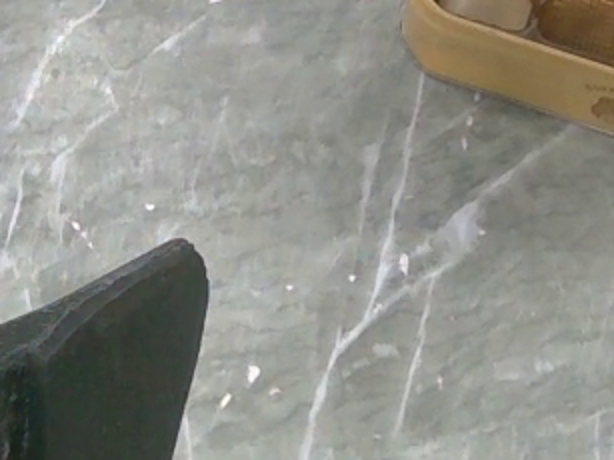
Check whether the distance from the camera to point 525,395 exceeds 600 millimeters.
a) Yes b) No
b)

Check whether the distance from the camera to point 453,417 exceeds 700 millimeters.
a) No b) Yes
a)

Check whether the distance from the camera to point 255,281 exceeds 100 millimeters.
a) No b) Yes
b)

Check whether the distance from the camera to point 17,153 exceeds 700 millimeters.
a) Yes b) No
b)

